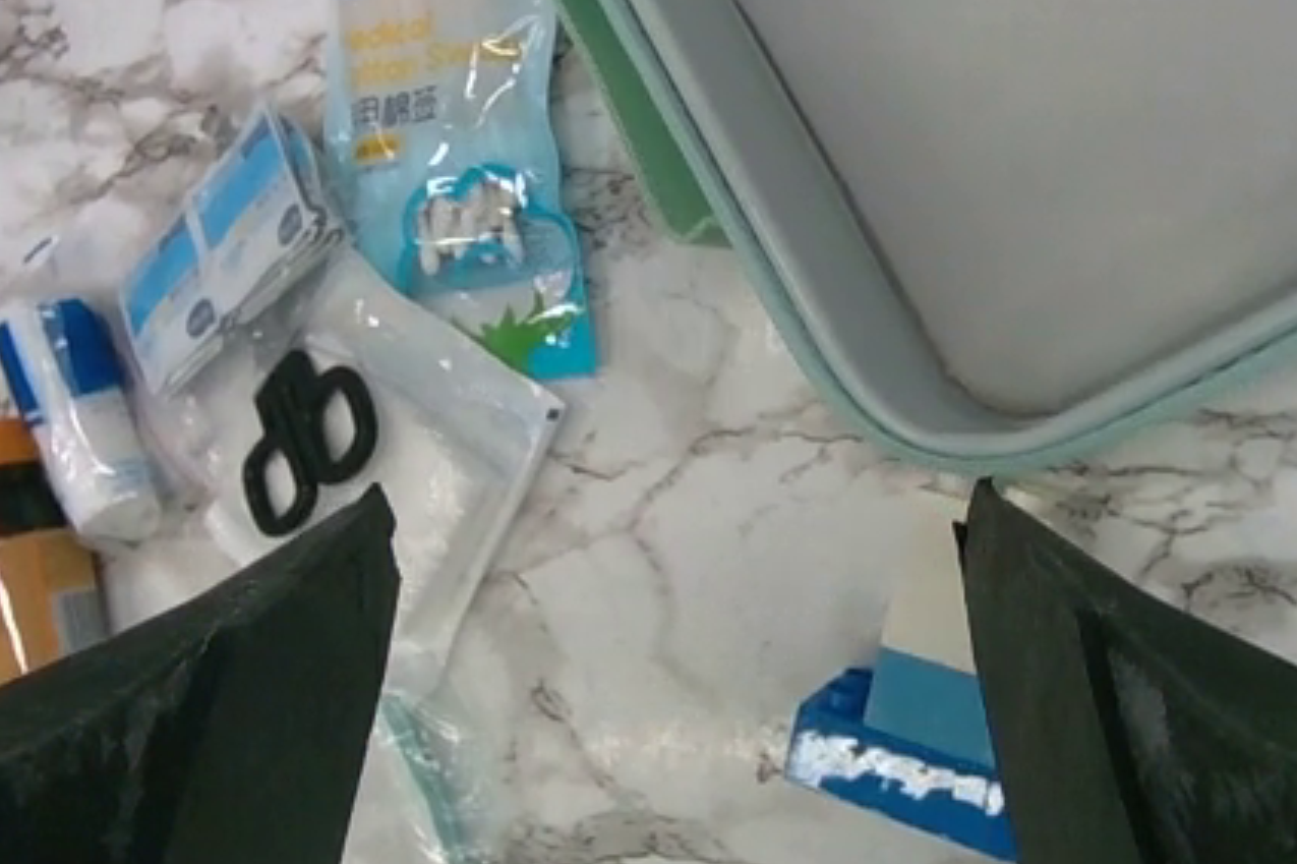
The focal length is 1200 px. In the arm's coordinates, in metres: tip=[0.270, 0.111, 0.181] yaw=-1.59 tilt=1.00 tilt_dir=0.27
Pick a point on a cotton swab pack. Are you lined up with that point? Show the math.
Cotton swab pack: at (444, 10)
Going straight down, the gripper lands at: (969, 482)
Gap right in the picture ~ -0.145 m
Gap up in the picture ~ 0.136 m
Picture right, in the arm's axes = (cos(yaw), sin(yaw)) = (cos(-1.59), sin(-1.59)) = (-0.019, -1.000)
Picture up, in the arm's axes = (-sin(yaw), cos(yaw)) = (1.000, -0.019)
Move = gap right * picture right + gap up * picture up = -0.145 * (-0.019, -1.000) + 0.136 * (1.000, -0.019) = (0.139, 0.142) m
Target = tip + move = (0.270, 0.111) + (0.139, 0.142) = (0.409, 0.253) m
Length of the move = sqrt(0.139**2 + 0.142**2) = 0.199 m
Lined up (within 0.02 m)? 0.199 >= 0.02, so no
